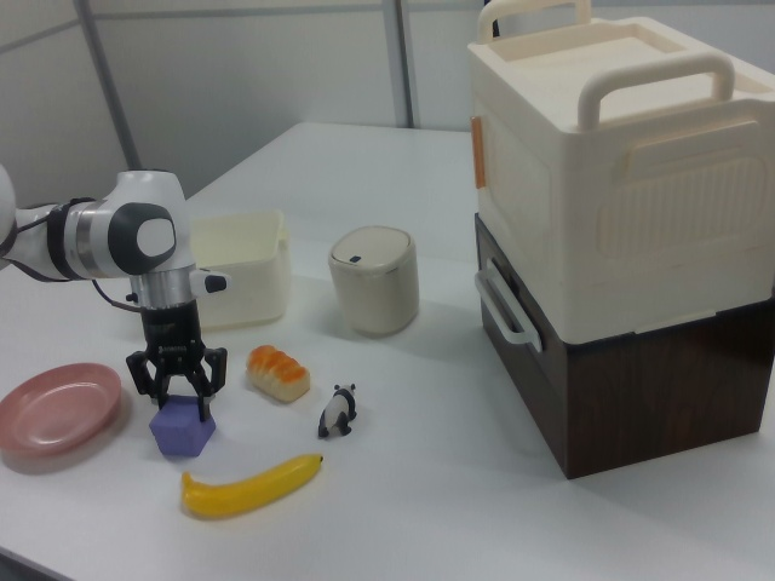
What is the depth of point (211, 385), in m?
1.022
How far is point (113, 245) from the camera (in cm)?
86.0
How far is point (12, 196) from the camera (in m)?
0.699
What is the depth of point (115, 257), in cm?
86.5
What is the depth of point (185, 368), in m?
1.016
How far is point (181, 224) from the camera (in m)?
0.974
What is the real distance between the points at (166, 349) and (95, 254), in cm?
20.1
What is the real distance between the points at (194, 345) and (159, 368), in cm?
6.1
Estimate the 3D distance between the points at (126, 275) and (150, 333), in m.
0.127
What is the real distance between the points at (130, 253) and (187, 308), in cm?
15.2
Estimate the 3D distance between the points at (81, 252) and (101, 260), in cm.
2.6
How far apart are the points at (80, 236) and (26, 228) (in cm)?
6.9
